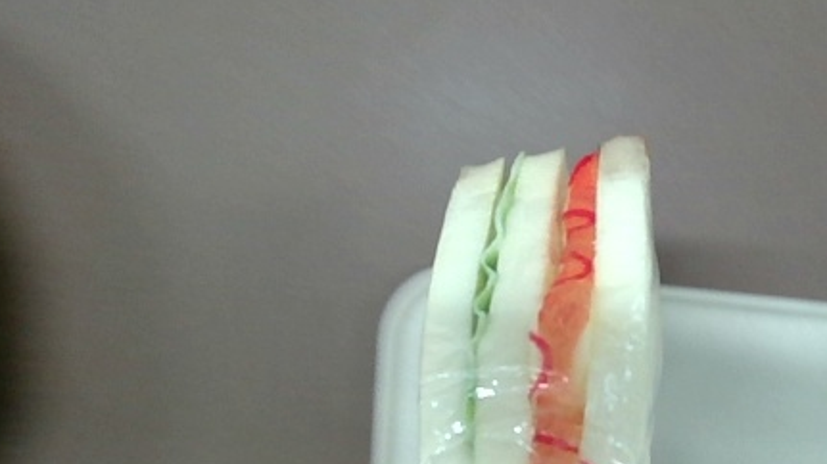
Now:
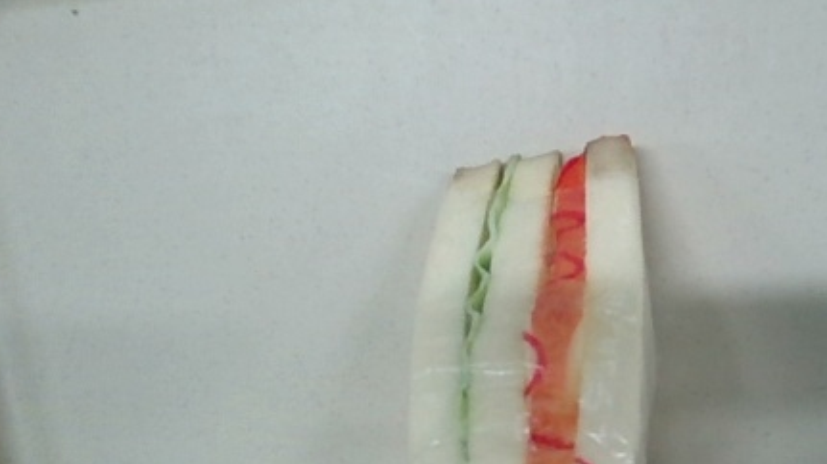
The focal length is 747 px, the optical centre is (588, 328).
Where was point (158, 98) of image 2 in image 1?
hidden
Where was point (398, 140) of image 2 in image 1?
[706, 419]
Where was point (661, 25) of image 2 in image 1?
out of view
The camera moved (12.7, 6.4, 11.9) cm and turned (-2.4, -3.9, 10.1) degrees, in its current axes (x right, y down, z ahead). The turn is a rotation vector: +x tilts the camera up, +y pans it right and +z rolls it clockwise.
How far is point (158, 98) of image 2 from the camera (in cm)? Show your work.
Same point in image 1: hidden, so can't triangulate
Depth by eye ≈ 19.9 cm
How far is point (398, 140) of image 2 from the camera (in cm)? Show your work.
Same point in image 1: (706, 419)
Lens distortion: small
Without the rotation = (706, 419) rotated by (2.4, 3.9, -10.1) degrees = (770, 362)
Parallax in x = 770 - 398 = 372 px
Pixels from centre = 770 - 588 = 182 px
Depth = (focal length * move right - pixels from centre * move ahead) / parallax = (747 * 12.7 - 182 * 11.9) / 372 = (9486.9 - 2165.8) / 372 = 7321.1 / 372 = 19.7 cm
